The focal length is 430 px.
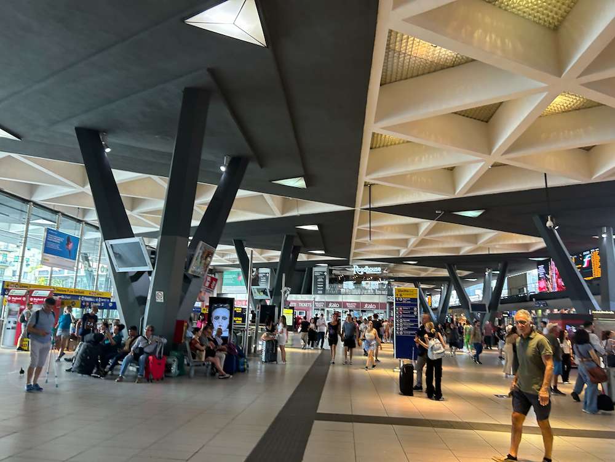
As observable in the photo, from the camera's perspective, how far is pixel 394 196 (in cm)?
1714

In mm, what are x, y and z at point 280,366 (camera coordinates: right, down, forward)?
(-852, 4202, 13383)

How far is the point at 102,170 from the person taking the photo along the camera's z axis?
10.9m

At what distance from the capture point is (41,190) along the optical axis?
20.2 meters

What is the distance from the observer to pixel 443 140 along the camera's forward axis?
10891 millimetres

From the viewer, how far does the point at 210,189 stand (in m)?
18.7

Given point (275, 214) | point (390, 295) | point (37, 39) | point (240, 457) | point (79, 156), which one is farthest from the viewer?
point (390, 295)

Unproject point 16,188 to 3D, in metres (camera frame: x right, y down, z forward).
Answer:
(-13.17, -1.94, 19.48)

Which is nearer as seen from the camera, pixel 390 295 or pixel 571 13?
pixel 571 13

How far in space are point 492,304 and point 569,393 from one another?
23808 mm

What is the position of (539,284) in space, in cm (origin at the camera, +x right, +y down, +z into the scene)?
(1831, 426, 3400)

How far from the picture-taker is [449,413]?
281 inches

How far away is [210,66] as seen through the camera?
798cm

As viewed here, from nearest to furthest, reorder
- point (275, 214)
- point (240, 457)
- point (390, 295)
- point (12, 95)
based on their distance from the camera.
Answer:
point (240, 457) → point (12, 95) → point (275, 214) → point (390, 295)

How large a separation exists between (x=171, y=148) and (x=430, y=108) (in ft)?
23.4

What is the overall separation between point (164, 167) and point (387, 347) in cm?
1834

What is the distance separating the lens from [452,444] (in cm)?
518

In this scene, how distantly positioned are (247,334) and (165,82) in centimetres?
970

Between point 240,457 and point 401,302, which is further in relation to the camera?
point 401,302

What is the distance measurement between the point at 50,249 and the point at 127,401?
592 inches

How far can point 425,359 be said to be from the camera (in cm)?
970

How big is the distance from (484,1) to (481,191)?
27.9 ft

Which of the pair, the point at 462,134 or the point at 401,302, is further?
the point at 401,302
